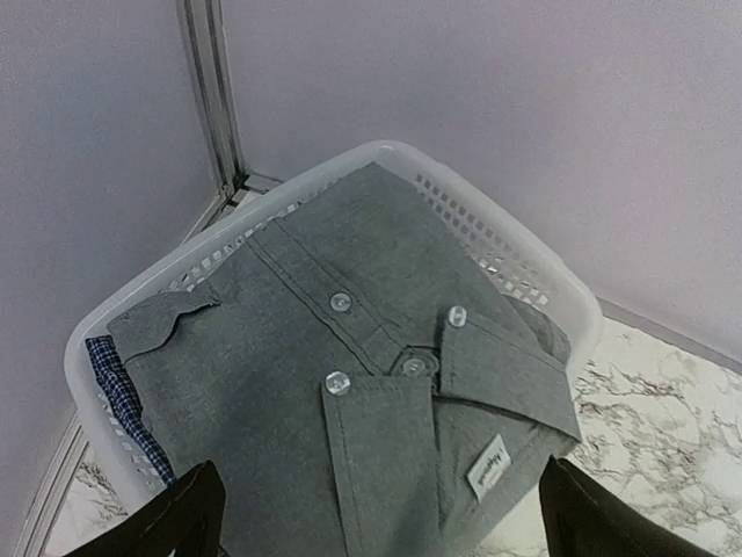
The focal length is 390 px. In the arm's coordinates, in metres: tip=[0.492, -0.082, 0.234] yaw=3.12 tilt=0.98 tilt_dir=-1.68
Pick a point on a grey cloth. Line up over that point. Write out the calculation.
Grey cloth: pixel (356, 472)
Spot straight below the gripper: (362, 494)
Offset right in the image ~ -0.002 m
Offset up in the image ~ 0.010 m
Image right, in the arm's axes = (cos(yaw), sin(yaw)) = (cos(3.12), sin(3.12)) = (-1.000, 0.022)
Image up, in the arm's axes = (-sin(yaw), cos(yaw)) = (-0.022, -1.000)
Move = offset right * image right + offset up * image up = -0.002 * (-1.000, 0.022) + 0.010 * (-0.022, -1.000) = (0.002, -0.010) m
New position = tip + move = (0.492, -0.082) + (0.002, -0.010) = (0.494, -0.092) m
Distance to move = sqrt(0.002**2 + (-0.010)**2) = 0.010 m
Already lined up (within 0.02 m)? 0.010 < 0.02, so yes
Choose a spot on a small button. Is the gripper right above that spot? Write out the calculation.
Small button: pixel (336, 382)
Spot straight below the gripper: (362, 494)
Offset right in the image ~ -0.012 m
Offset up in the image ~ 0.054 m
Image right, in the arm's axes = (cos(yaw), sin(yaw)) = (cos(3.12), sin(3.12)) = (-1.000, 0.022)
Image up, in the arm's axes = (-sin(yaw), cos(yaw)) = (-0.022, -1.000)
Move = offset right * image right + offset up * image up = -0.012 * (-1.000, 0.022) + 0.054 * (-0.022, -1.000) = (0.011, -0.054) m
New position = tip + move = (0.492, -0.082) + (0.011, -0.054) = (0.503, -0.136) m
Distance to move = sqrt(0.011**2 + (-0.054)**2) = 0.055 m
Lined up (within 0.02 m)? 0.055 >= 0.02, so no
